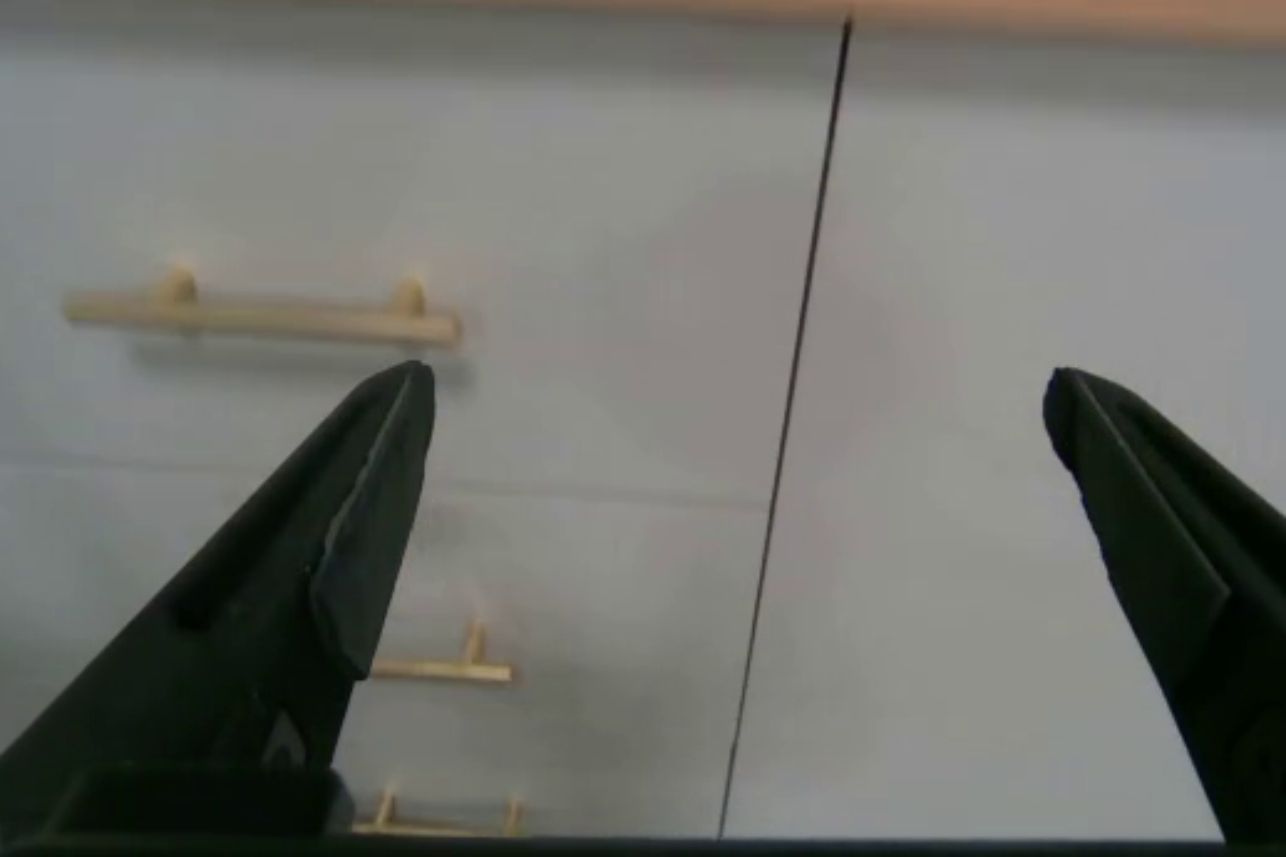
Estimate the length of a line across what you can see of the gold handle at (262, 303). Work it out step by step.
Real size ≈ 14.1 cm
Opposite edges: (73, 293), (452, 314)
Size in pixels = √((452 - 73)² + (314 - 293)²) = 380 px
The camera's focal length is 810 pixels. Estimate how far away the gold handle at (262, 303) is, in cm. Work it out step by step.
Distance from the camera = focal length × real size / size in pixels = 810 × 14.1 / 380 = 30.1 cm
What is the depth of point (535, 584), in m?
0.42
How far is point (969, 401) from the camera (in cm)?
33.2
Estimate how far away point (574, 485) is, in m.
0.37
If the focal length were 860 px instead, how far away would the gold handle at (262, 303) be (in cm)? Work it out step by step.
Distance from the camera = focal length × real size / size in pixels = 860 × 14.1 / 380 = 31.9 cm
